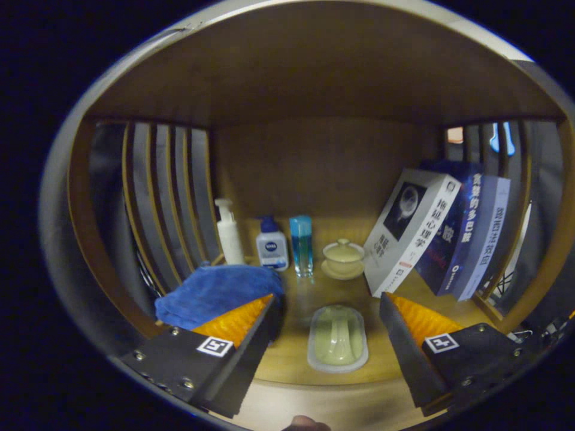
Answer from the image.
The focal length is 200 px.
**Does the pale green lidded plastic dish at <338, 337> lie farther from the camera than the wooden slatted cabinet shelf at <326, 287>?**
no

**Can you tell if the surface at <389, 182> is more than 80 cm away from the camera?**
no

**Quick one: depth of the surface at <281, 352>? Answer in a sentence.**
Along the camera's viewing axis, the surface at <281, 352> is 20.1 cm out.

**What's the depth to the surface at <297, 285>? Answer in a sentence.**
As far as I can tell, the surface at <297, 285> is 35.4 cm from the camera.

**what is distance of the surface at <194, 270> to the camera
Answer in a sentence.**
The depth of the surface at <194, 270> is 34.5 cm.

